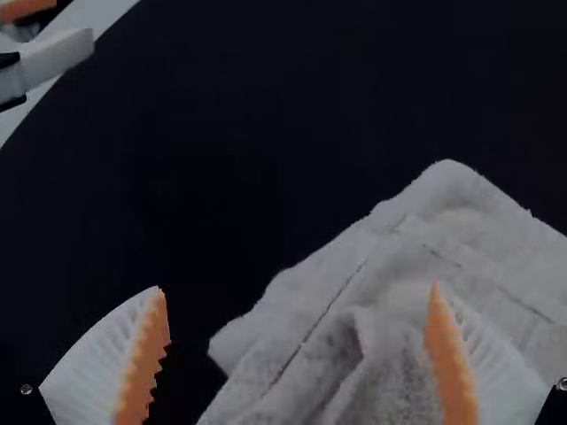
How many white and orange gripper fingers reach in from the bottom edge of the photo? Two
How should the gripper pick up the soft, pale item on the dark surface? Pinch a raised fold and lift
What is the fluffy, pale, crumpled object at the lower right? It is a towel.
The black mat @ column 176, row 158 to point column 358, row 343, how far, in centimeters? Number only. 18
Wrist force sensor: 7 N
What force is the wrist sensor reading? The wrist force sensor reads 7 N.
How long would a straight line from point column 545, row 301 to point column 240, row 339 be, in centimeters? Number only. 12
